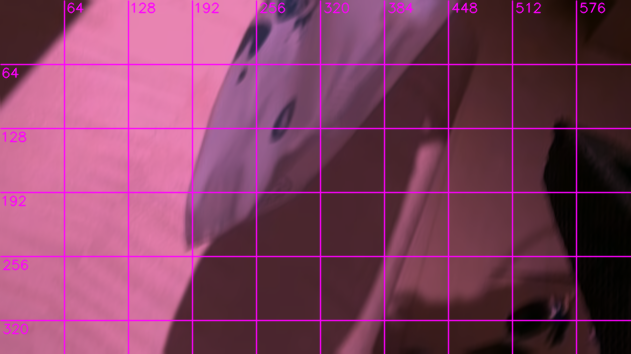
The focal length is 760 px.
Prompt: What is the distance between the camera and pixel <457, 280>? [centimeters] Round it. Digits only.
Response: 129

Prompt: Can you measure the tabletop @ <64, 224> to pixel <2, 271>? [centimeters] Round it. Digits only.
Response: 3

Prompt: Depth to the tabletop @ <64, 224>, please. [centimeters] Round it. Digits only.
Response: 32

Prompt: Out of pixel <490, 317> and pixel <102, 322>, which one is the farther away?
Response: pixel <490, 317>

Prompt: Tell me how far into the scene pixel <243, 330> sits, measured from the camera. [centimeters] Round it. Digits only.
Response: 32

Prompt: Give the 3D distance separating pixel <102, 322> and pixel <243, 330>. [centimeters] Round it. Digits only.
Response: 6

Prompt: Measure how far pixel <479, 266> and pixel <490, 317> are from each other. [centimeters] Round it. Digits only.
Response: 9

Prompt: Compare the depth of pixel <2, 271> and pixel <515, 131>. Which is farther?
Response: pixel <515, 131>

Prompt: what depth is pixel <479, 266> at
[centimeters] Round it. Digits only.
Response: 132

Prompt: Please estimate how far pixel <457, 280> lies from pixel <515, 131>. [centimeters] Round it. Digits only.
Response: 37

